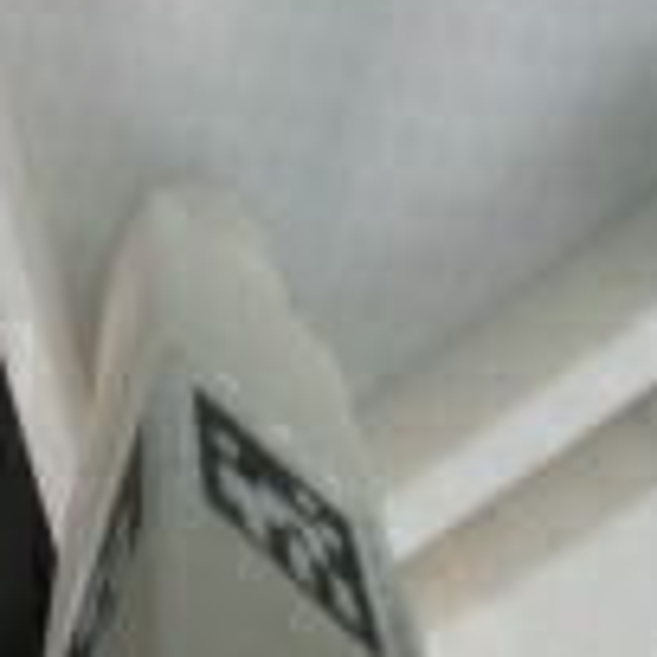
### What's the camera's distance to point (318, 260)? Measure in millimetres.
approx. 180 millimetres

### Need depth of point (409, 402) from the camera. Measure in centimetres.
approx. 17.9 centimetres

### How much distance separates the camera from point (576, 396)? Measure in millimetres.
approx. 166 millimetres

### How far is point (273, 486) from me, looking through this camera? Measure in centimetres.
approx. 10.8 centimetres

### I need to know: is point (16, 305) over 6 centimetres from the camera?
yes

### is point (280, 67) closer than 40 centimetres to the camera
yes

